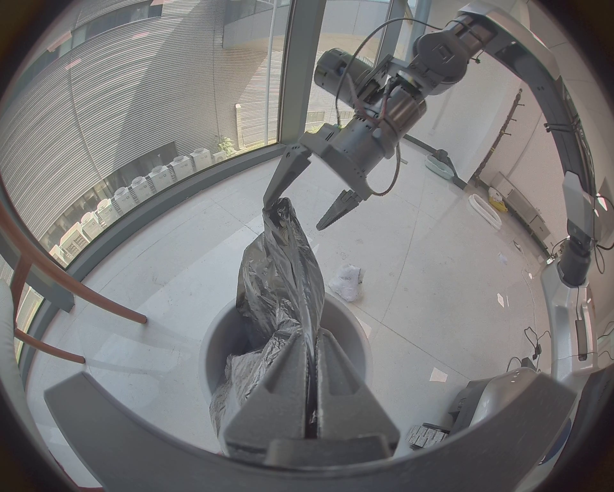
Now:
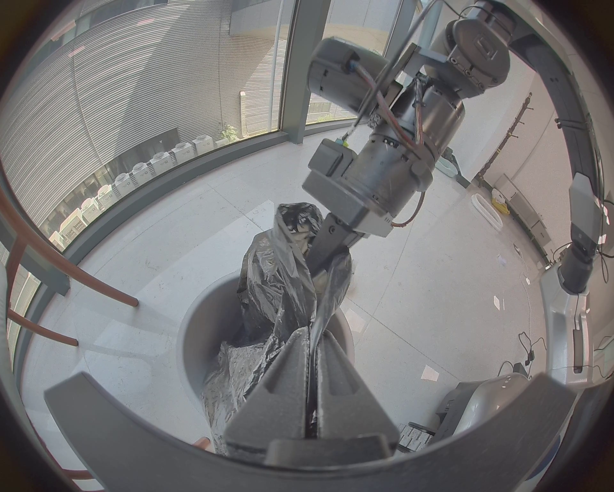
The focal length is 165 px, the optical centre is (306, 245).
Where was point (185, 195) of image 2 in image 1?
[189, 210]
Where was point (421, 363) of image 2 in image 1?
[430, 365]
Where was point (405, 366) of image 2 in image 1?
[415, 369]
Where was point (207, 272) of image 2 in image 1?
[216, 287]
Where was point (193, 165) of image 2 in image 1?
[195, 180]
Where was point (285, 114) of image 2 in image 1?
[283, 126]
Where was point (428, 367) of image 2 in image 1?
[436, 369]
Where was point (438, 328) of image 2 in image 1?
[445, 329]
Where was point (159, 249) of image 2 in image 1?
[165, 265]
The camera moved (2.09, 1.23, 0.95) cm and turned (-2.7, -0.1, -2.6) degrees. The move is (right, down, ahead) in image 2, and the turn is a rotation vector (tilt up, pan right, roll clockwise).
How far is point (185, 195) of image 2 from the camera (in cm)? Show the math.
Match in image 1: (189, 210)
Lens distortion: too large to triangulate
Estimated depth ≈ 59.5 cm
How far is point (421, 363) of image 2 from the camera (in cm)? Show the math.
Match in image 1: (430, 365)
Lens distortion: too large to triangulate
Estimated depth ≈ 39.5 cm
